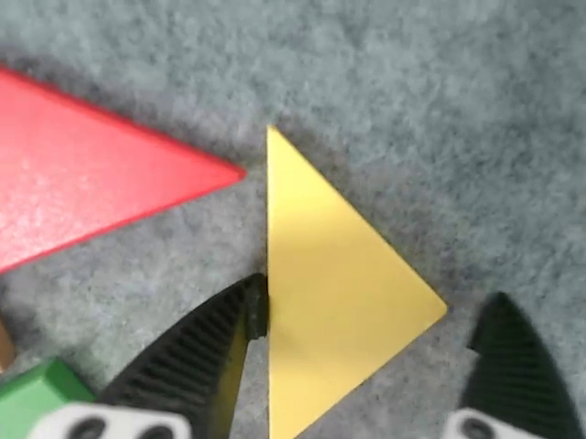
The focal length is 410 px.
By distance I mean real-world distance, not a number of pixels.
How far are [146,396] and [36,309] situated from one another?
0.060 metres

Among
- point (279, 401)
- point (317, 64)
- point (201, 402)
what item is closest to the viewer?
point (201, 402)

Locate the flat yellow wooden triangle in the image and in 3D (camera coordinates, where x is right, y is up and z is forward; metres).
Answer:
(321, 283), at (0.009, -0.019, 0.113)

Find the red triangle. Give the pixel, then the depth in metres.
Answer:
[82,174], 0.103 metres

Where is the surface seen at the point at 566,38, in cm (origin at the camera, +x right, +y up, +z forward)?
(7.0, 4.5, 10.5)

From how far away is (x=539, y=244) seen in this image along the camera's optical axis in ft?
0.393

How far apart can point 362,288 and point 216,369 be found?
46mm

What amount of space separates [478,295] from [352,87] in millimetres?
72

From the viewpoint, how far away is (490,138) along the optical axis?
11.0cm

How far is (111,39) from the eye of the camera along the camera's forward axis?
0.099 m

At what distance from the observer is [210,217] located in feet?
0.371

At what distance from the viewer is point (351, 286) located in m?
0.113

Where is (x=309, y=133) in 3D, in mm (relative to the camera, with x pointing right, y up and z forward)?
(6, 21, 107)

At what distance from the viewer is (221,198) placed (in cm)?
11.2

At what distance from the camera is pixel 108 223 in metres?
0.107

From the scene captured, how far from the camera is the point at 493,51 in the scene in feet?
0.343

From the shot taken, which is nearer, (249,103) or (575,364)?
(249,103)

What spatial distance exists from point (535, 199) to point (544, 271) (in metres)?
0.023

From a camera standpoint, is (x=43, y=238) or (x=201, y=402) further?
(x=43, y=238)
